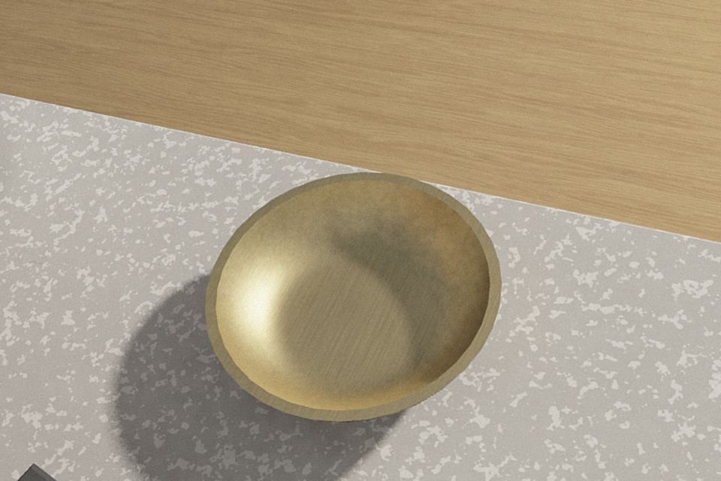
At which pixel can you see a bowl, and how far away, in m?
[353, 297], 0.289 m

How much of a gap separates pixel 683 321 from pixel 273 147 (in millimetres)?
1202

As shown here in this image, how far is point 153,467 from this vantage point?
0.887ft

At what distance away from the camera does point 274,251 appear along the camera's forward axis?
0.295 metres

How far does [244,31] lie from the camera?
1.606m

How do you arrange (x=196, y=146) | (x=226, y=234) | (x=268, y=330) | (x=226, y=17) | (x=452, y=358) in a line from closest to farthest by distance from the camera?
(x=452, y=358) → (x=268, y=330) → (x=226, y=234) → (x=196, y=146) → (x=226, y=17)

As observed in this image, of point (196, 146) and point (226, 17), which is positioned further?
point (226, 17)

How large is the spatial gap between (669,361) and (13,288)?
19.1cm

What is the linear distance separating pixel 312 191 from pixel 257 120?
120.8cm

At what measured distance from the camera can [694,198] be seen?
4.262 ft

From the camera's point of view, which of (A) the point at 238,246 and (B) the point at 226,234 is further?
(B) the point at 226,234

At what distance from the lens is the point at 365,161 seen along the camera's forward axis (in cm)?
141.1

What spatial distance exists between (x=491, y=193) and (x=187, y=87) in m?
0.502

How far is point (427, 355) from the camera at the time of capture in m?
0.274

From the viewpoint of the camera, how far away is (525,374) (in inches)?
10.71

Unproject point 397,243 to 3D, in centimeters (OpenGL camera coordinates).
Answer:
(1.1, -0.1, -29.6)

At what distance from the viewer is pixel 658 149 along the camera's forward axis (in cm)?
135.5

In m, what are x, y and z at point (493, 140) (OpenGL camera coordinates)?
(0.179, 0.135, -1.402)
